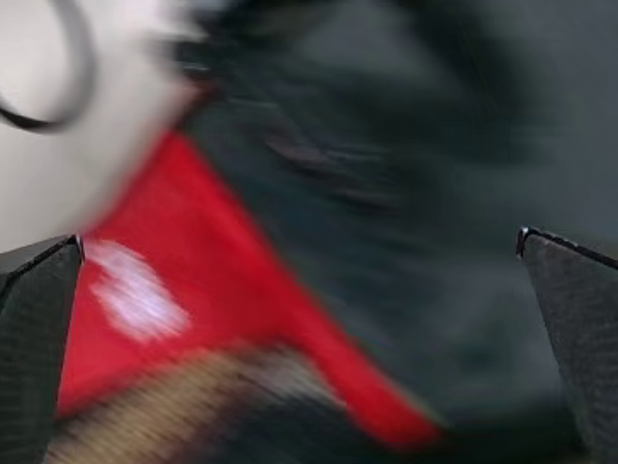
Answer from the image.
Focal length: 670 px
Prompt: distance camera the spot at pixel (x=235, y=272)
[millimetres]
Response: It's about 211 millimetres away.

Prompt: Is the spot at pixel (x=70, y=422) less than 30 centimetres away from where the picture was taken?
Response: yes

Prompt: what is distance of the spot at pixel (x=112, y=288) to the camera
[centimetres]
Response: Roughly 21.5 centimetres from the viewpoint.

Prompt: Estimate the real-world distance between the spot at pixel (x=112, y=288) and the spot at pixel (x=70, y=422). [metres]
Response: Approximately 0.044 metres.

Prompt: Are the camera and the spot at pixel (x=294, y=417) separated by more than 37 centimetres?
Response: no

